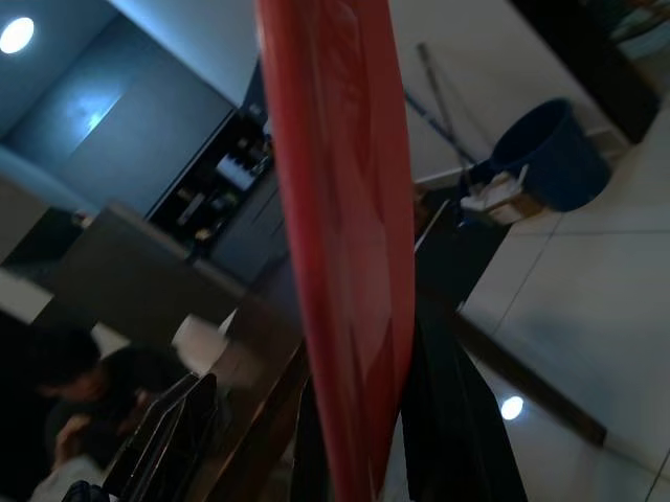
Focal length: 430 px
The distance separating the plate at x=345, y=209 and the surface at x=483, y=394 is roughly 0.040 metres.
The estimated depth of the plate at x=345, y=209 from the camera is 0.065 metres.
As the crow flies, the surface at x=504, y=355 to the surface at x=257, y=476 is 0.499 metres.
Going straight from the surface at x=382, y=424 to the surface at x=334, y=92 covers 0.052 metres.
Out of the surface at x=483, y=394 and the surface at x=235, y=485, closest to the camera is the surface at x=483, y=394.
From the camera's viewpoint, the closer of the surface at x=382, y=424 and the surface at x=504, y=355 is the surface at x=382, y=424.
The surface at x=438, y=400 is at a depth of 0.069 metres.
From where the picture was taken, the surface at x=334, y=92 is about 0.064 metres away.
